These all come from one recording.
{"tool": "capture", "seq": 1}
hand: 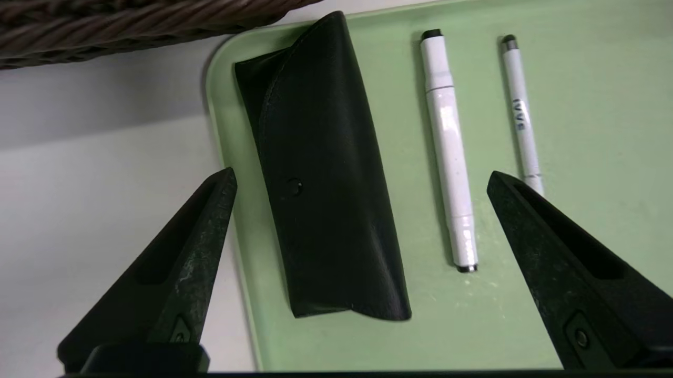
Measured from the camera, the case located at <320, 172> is 180 mm away.
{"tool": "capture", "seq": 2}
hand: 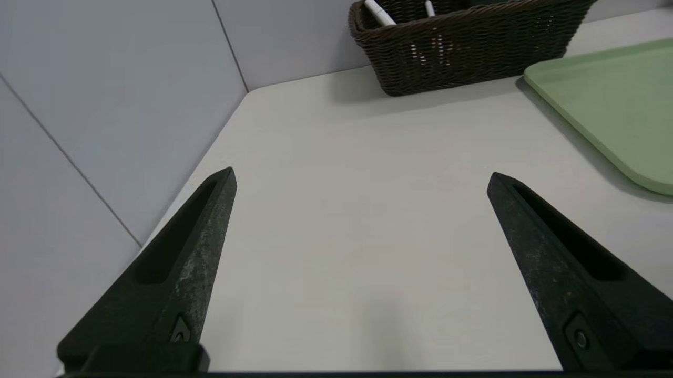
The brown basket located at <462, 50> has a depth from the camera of 417 mm.
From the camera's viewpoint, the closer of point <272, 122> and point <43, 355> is point <43, 355>.
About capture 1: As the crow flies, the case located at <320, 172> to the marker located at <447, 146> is 84 mm.
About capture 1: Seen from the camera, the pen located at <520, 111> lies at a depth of 217 mm.
